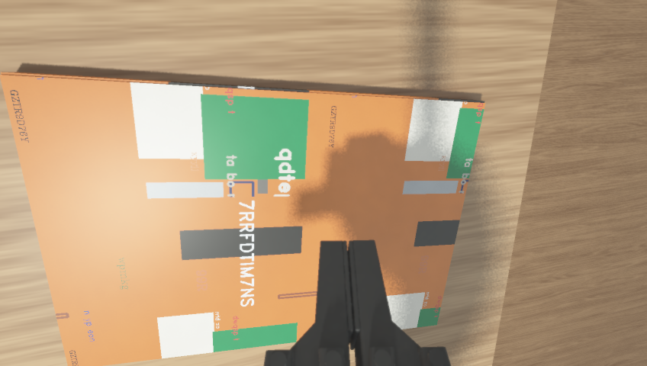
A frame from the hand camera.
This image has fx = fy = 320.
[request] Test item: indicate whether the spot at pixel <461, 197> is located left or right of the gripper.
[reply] right
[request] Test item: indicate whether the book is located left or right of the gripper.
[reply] left
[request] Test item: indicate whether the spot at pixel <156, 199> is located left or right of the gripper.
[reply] left
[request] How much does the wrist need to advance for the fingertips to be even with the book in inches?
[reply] 1.7
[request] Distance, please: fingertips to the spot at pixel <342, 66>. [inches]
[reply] 4.0
